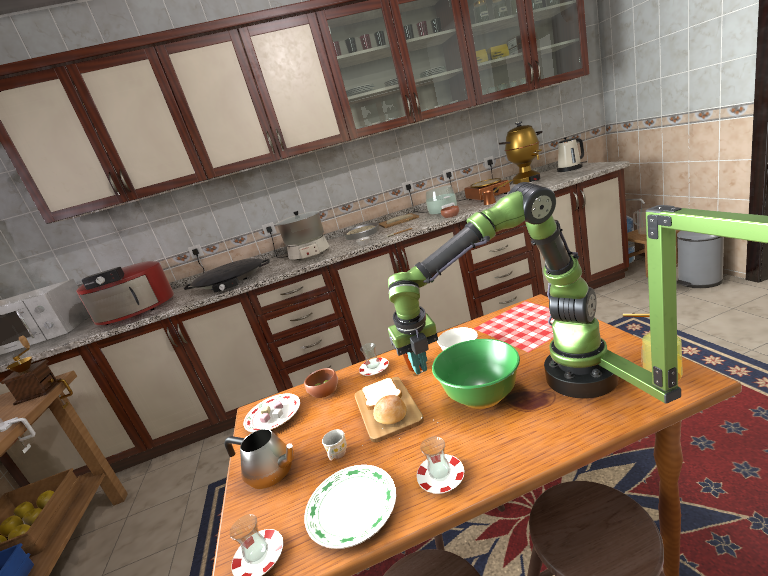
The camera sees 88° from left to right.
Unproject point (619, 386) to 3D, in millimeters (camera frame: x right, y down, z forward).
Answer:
(577, 242, 973)

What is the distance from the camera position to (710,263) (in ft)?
8.60

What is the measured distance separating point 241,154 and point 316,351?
1.29 m

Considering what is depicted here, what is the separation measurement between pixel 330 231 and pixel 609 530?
2434 millimetres

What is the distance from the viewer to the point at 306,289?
2.45 m

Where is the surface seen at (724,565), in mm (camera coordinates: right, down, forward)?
(1042, 849, 1214)

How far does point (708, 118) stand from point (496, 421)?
2794 millimetres

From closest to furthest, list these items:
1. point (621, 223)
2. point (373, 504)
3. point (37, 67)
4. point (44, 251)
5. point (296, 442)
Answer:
point (373, 504), point (296, 442), point (37, 67), point (44, 251), point (621, 223)

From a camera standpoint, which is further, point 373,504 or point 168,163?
point 168,163

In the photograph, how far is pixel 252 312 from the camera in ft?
7.85

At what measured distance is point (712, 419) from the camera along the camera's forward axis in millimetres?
1707

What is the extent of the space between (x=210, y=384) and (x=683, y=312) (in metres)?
2.98

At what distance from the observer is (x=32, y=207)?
2.45m

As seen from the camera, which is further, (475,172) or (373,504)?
(475,172)

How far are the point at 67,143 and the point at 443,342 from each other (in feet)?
7.52

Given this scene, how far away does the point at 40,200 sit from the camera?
7.145ft

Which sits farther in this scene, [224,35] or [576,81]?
[576,81]

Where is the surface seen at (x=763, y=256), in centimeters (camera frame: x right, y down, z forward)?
(241.4, -20.0, 252.3)

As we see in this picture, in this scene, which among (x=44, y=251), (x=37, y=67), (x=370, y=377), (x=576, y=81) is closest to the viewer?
(x=370, y=377)

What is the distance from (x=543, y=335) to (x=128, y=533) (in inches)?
86.87

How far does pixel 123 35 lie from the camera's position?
2343 mm

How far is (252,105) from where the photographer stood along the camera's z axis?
232.6 centimetres

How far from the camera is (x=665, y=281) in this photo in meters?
0.72
